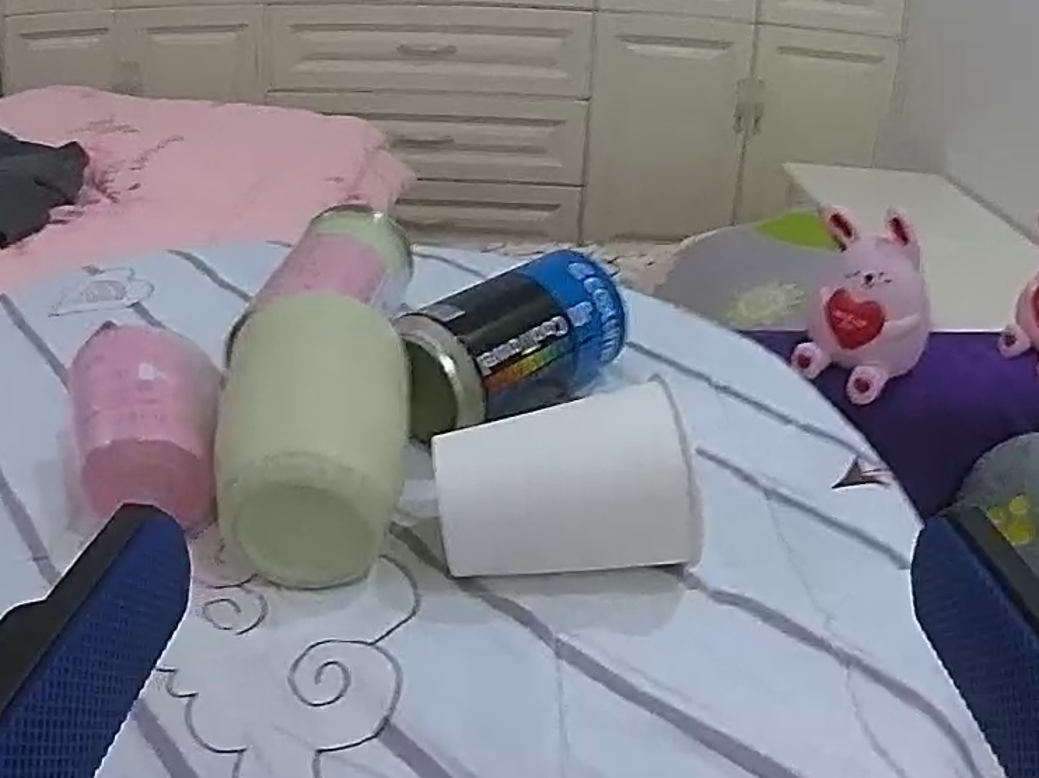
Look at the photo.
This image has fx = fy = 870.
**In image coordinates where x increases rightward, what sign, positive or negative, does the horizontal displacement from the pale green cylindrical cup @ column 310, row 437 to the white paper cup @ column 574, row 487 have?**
Positive.

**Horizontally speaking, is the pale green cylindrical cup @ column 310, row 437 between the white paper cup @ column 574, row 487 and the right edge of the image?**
No.

